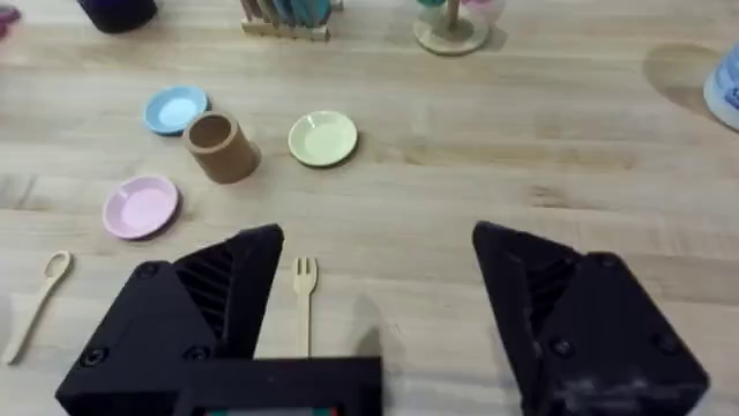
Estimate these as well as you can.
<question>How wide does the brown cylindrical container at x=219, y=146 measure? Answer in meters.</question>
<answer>That'd be about 0.054 m.</answer>
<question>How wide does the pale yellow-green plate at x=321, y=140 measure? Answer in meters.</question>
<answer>That'd be about 0.079 m.</answer>
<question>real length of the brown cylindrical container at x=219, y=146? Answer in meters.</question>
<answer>I make the brown cylindrical container at x=219, y=146 about 0.078 m.</answer>
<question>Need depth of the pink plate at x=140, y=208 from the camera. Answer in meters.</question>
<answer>Depth: 0.457 m.</answer>
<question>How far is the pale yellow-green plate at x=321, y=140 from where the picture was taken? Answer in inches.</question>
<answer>Approximately 19.4 in.</answer>
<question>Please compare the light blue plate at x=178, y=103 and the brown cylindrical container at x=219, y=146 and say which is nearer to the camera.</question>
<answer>Going with the brown cylindrical container.</answer>
